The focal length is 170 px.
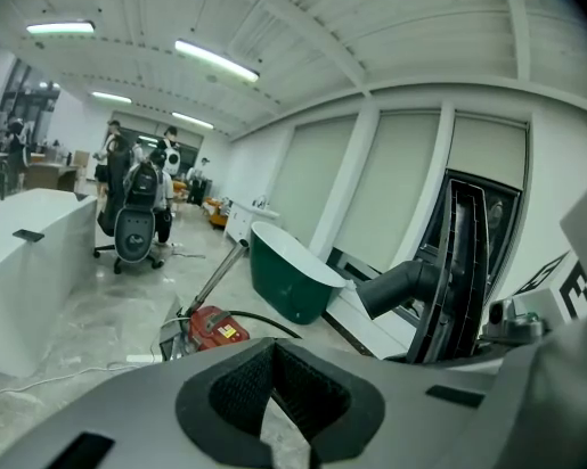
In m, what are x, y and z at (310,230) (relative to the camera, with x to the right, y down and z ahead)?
(0.235, -0.057, 2.376)

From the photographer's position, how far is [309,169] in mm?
2650

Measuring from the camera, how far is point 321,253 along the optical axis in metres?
2.077

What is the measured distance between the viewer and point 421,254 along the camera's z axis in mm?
1425

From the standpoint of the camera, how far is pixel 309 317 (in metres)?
1.500

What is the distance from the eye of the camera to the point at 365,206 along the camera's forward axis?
1897 millimetres

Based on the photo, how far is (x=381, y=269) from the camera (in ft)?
5.343

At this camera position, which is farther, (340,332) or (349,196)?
(349,196)

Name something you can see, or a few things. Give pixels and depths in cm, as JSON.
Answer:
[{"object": "red canister", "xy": [214, 330], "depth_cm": 56.4}, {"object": "wand", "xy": [218, 274], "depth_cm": 49.1}]

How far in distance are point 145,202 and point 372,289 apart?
63.66 inches

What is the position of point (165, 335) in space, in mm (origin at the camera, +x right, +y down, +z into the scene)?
(-492, 388, 493)

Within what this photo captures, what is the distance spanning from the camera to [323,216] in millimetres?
2117

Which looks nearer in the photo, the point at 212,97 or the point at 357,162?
the point at 357,162

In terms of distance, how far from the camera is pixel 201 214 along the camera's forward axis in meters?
4.250

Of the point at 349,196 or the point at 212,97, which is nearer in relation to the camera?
the point at 349,196

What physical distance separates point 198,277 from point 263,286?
683 mm

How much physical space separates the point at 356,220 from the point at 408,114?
1.409m

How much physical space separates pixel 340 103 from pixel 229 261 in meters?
2.847
